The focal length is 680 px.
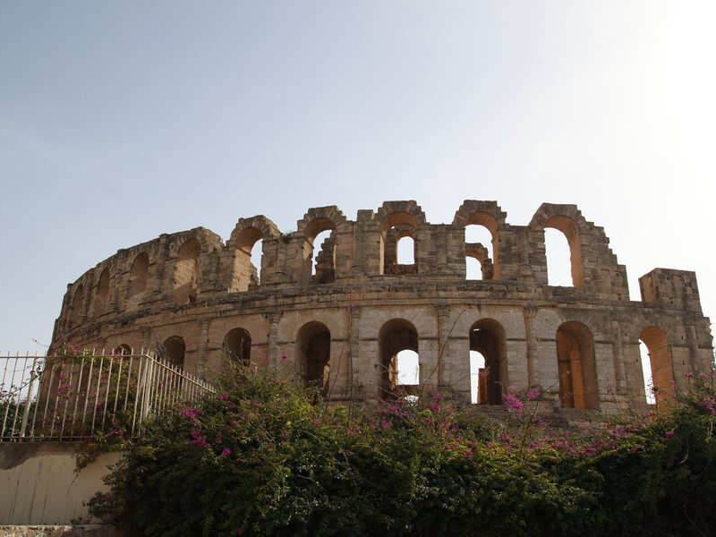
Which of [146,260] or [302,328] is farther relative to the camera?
[146,260]

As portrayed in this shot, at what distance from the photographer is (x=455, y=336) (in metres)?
16.7

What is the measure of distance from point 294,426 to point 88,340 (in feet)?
48.9

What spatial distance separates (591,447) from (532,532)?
1848 millimetres

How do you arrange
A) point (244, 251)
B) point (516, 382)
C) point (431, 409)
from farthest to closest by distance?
point (244, 251) > point (516, 382) > point (431, 409)

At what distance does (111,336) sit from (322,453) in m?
13.6

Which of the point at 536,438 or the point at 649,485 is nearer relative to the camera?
the point at 649,485

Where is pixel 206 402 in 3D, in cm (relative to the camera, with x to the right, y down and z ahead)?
(-226, 199, 1015)

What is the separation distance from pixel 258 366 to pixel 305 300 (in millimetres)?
2078

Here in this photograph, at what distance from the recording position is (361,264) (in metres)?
18.0

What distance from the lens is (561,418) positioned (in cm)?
1554

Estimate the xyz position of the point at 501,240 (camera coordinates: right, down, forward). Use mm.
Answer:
(3869, -759, 18143)

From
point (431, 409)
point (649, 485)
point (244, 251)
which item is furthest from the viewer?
point (244, 251)

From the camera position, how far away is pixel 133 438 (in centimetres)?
931

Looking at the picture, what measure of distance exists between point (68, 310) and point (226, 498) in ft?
65.4

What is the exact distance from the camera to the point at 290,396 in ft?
35.3

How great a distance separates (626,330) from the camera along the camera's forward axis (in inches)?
686

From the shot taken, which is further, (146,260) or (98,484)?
(146,260)

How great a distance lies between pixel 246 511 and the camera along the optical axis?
319 inches

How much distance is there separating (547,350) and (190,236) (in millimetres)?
10877

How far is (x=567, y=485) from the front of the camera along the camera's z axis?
8979mm

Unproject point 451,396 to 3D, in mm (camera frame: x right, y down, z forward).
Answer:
(2220, 3026, 16012)

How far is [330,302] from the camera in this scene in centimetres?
1749
